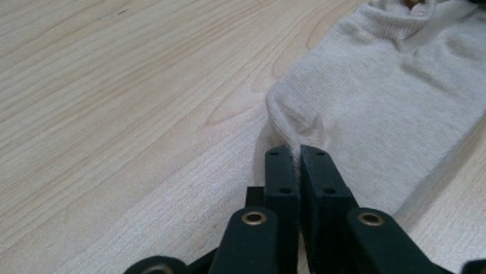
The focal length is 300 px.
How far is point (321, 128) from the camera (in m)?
0.131
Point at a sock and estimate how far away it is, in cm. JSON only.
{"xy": [381, 100], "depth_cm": 14.4}
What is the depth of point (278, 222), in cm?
7.2
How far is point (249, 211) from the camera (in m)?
0.074
